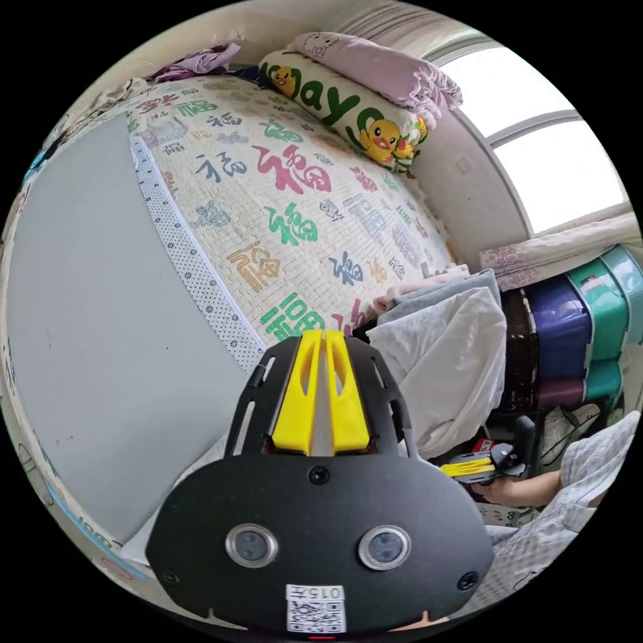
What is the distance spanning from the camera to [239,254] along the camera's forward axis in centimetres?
27.3

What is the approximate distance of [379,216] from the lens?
20.02 inches

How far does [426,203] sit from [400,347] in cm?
106.1

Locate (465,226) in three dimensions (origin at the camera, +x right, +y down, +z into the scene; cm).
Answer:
(87.6, -62.8, 85.7)

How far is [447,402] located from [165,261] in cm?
50.6

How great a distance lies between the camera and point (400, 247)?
1.757 feet

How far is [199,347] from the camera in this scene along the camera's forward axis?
0.717 feet

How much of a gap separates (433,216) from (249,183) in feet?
3.35

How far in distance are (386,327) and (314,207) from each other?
308 mm

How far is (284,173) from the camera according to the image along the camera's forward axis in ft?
1.14

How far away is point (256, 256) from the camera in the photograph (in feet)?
0.95

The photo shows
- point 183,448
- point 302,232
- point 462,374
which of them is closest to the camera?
point 183,448

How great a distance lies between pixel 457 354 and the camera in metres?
0.26

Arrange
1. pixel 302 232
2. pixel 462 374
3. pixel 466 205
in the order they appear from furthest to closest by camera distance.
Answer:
pixel 466 205 > pixel 302 232 > pixel 462 374

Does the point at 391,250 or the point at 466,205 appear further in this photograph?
the point at 466,205

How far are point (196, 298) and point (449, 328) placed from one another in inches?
15.28

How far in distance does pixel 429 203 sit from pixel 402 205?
0.46m

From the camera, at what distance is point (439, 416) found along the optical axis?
277mm

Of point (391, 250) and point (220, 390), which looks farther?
point (391, 250)

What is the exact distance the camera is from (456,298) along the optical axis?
28.3 centimetres

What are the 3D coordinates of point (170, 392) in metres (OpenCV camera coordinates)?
(-0.196, 0.083, 0.184)

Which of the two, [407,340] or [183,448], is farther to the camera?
[407,340]

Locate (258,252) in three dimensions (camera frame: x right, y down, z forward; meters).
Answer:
(-0.109, -0.127, 0.291)
